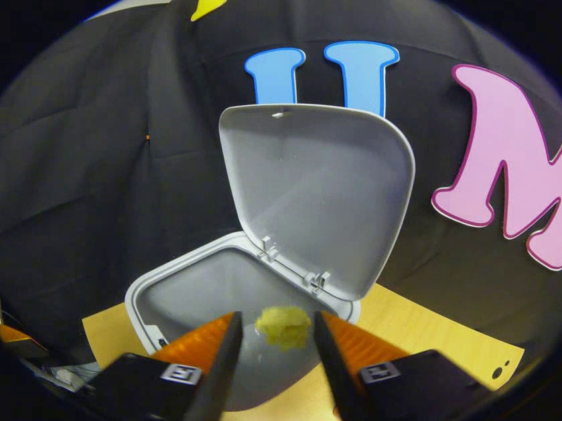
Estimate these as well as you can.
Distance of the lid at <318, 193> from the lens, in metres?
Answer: around 0.165 m
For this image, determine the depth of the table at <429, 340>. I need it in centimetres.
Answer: around 37.9 cm
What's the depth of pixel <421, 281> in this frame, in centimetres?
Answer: around 43.3 cm
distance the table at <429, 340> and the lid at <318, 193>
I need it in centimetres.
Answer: around 61.5 cm
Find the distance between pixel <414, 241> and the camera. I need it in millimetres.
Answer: around 414 mm
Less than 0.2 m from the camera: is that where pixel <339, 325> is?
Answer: yes
